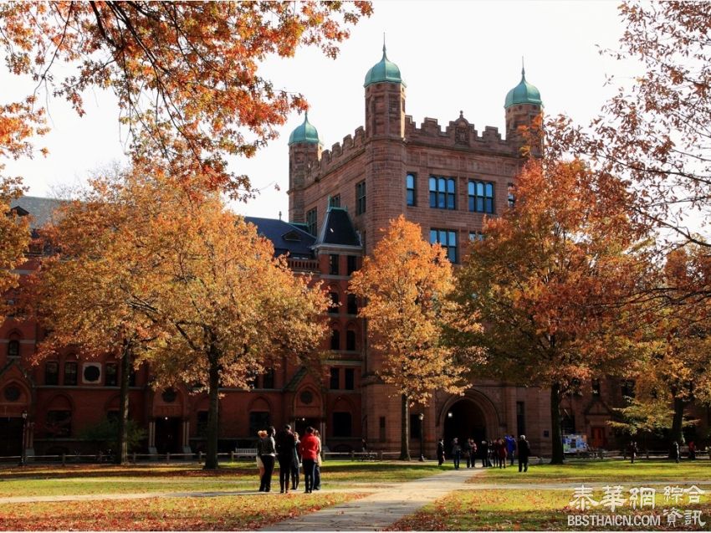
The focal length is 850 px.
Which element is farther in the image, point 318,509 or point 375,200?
point 375,200

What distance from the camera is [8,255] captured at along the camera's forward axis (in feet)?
101

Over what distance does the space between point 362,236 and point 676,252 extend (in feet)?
139

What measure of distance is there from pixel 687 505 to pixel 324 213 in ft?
171

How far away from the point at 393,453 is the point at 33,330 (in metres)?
24.1

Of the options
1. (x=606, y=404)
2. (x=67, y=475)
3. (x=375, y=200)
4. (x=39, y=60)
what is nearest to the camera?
(x=39, y=60)

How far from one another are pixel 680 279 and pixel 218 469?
2213 cm

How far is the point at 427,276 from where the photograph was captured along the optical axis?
4594 centimetres

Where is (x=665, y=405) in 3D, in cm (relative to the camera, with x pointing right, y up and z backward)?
(1979, -887, -5400)

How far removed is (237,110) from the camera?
1449cm

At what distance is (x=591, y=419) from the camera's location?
6825 cm

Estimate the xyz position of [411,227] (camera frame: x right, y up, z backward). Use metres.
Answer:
(3.11, 2.17, -46.66)

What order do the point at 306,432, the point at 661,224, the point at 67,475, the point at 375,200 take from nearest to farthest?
the point at 661,224 < the point at 306,432 < the point at 67,475 < the point at 375,200

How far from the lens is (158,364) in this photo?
39.7m

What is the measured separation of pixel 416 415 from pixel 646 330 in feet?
89.3

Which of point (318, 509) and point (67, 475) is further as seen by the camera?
point (67, 475)

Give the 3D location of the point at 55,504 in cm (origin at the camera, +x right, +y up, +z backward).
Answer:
(-629, -500, -1775)

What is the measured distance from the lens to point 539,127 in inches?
843

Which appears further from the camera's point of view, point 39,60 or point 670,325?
point 670,325

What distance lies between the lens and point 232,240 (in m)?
36.2

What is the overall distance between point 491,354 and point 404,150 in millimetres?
24127

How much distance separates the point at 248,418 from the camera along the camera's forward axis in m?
57.8

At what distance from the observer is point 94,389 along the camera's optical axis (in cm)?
5500
